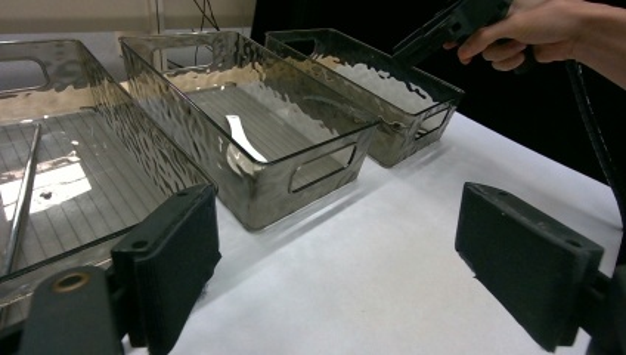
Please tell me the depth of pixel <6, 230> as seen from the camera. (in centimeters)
22.8 centimeters
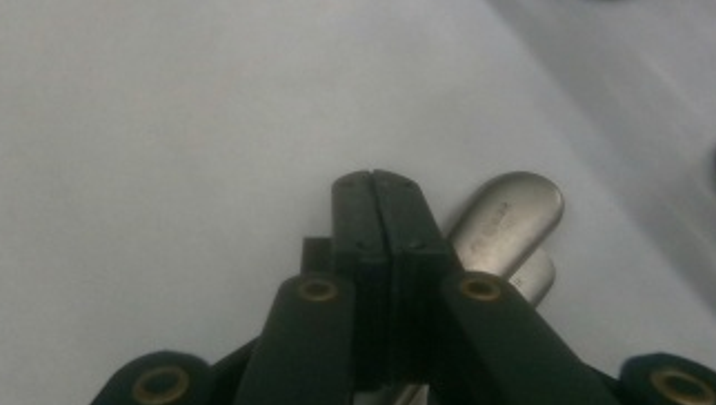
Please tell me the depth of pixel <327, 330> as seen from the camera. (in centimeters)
6.2 centimeters
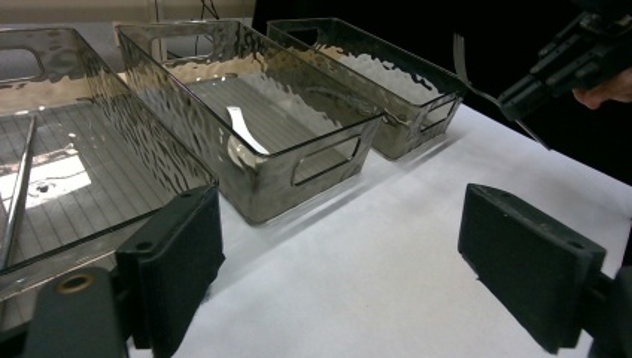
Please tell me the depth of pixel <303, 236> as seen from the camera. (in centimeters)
27.5 centimeters
